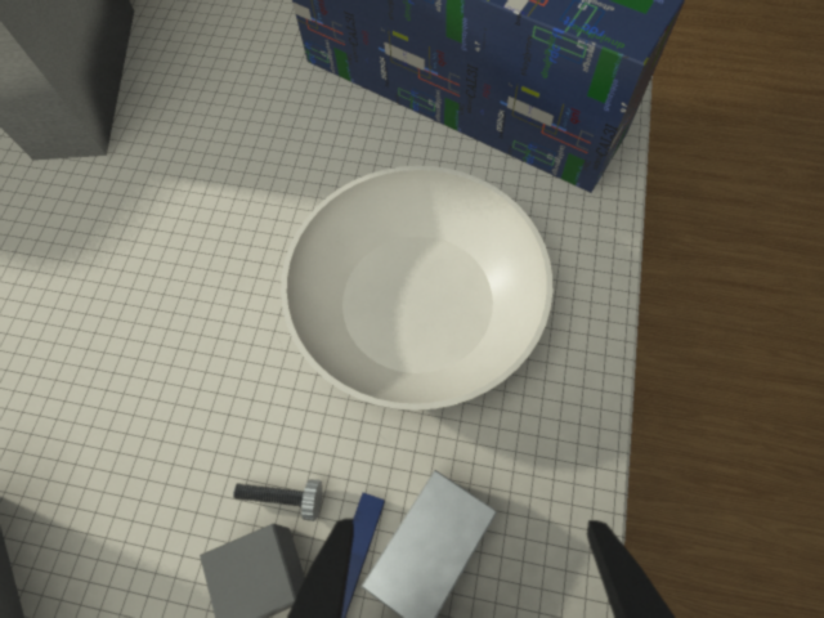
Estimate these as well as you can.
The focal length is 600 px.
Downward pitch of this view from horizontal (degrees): 66
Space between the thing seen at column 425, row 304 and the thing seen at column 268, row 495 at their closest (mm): 45
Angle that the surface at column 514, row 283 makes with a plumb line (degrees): 47
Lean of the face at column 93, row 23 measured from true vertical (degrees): 0
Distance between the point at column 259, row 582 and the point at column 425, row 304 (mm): 159
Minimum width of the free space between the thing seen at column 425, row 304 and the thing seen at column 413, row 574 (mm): 28
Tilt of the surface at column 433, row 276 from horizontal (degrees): 0
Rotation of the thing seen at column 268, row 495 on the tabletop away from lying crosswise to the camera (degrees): 7
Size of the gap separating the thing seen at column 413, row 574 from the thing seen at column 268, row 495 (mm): 36
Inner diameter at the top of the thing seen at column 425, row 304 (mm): 132
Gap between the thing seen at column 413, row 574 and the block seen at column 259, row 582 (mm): 26
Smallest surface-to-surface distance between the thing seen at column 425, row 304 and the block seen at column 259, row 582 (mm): 65
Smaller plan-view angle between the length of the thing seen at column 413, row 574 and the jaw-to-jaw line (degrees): 57
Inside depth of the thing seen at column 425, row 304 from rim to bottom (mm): 30
